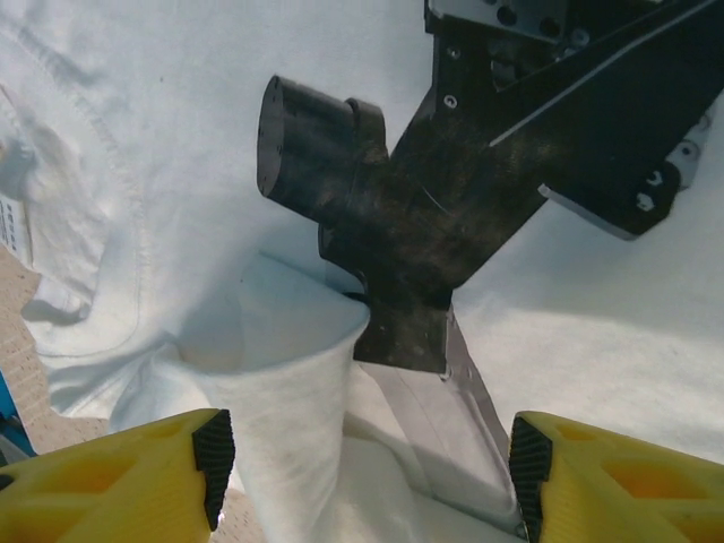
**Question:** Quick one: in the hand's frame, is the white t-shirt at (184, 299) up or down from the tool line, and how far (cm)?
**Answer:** Shift 2.2cm down.

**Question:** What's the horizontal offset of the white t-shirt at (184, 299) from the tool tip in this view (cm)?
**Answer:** Approximately 7.7cm to the left.

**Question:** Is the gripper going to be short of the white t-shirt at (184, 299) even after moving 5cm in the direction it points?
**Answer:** Yes

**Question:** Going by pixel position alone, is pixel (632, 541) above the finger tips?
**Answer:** No.

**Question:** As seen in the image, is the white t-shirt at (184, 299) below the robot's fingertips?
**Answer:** No.

